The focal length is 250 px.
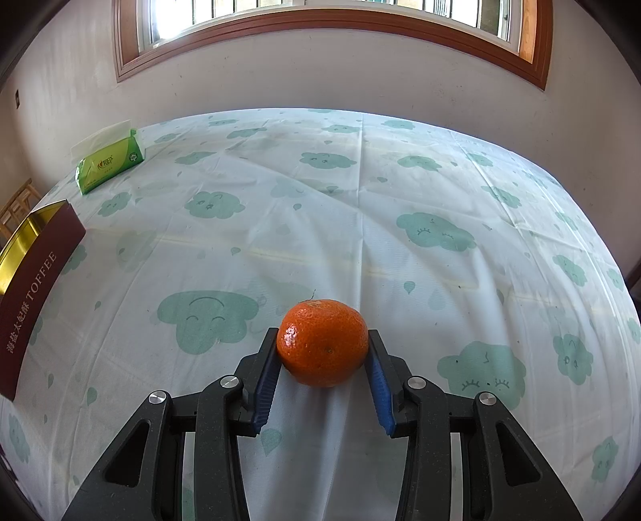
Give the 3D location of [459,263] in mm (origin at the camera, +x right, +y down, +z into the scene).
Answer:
(103, -6, 164)

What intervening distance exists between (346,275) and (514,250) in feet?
0.550

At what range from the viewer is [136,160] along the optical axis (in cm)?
29.5

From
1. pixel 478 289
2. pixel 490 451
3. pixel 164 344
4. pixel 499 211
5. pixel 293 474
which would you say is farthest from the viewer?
pixel 499 211

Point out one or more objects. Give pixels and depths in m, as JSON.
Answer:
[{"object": "cloud-print cloth", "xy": [361, 224], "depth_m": 0.189}]

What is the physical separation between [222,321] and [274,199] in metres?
0.122

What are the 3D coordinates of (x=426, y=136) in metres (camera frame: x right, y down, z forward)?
(0.184, -0.237, 0.359)

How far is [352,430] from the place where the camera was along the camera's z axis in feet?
0.320

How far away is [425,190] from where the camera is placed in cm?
23.0

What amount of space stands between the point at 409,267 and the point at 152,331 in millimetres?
175

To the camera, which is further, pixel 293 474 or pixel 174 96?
pixel 174 96

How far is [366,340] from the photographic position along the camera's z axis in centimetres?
10.1

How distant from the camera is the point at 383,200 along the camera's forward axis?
21.2 cm

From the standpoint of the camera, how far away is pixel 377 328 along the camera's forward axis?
133 millimetres

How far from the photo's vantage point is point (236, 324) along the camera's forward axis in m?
0.133

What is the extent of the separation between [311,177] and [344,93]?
52.8cm

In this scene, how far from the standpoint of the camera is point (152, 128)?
17.91 inches

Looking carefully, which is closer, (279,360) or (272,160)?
(279,360)
